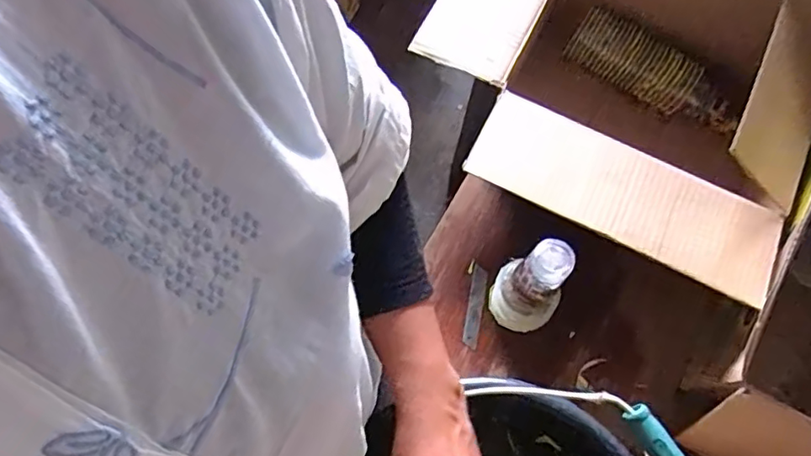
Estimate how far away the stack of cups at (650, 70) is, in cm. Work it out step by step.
Edges: (576, 26), (737, 122)
True size ≈ 25.1 cm
Apparent size = sqrt((737 - 576)^2 + (122 - 26)^2) = 187 px
Focal length ≈ 570 px
Distance = focal length * true size / apparent size = 570 * 25.1 / 187 = 76.5 cm
